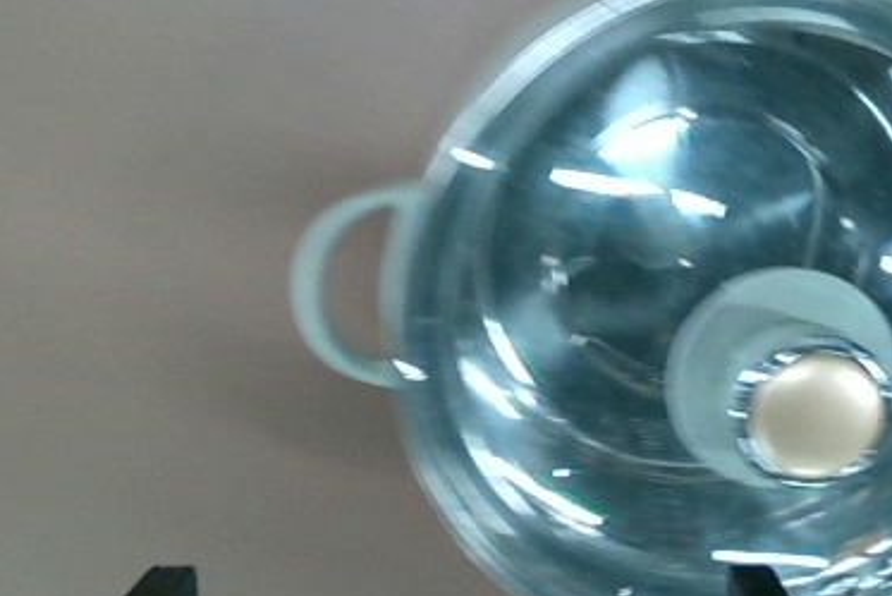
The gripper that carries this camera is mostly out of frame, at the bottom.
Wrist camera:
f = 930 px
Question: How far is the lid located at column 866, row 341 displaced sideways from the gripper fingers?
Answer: right: 4.3 inches

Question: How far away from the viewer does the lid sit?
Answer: about 10.4 inches

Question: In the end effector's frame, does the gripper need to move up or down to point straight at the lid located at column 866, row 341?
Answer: up

